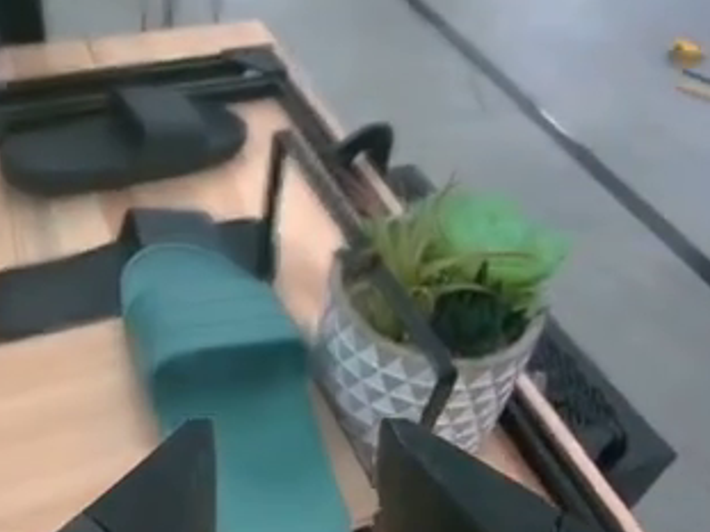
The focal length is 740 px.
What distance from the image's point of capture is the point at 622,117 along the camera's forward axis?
8.986ft

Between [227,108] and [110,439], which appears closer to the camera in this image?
[110,439]

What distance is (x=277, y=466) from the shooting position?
41.1cm

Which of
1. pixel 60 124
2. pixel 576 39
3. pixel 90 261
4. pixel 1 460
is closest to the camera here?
pixel 1 460

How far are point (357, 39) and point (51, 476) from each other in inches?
106.21

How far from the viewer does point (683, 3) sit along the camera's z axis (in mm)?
3522

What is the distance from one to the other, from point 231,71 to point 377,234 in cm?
44.9

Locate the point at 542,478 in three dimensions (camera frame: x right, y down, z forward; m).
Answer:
(0.125, 0.146, 0.524)

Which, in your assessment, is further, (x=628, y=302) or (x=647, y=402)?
(x=628, y=302)

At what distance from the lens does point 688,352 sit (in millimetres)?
1918

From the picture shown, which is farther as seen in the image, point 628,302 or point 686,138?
point 686,138

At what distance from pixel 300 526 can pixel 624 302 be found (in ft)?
5.834

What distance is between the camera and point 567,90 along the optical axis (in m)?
2.828

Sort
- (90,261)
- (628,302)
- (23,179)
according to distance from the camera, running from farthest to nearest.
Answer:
(628,302)
(23,179)
(90,261)

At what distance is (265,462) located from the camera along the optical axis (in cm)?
41.2

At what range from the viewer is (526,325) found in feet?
1.461

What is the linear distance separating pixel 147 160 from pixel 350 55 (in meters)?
2.261

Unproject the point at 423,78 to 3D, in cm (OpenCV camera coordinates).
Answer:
(22.5, -65.8, 275.5)

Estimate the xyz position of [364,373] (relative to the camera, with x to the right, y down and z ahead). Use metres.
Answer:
(0.004, 0.065, 0.448)

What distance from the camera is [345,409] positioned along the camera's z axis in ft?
1.549

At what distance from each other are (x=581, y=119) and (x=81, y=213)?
2312mm

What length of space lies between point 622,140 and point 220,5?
62.22 inches

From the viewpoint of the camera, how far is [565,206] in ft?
7.550
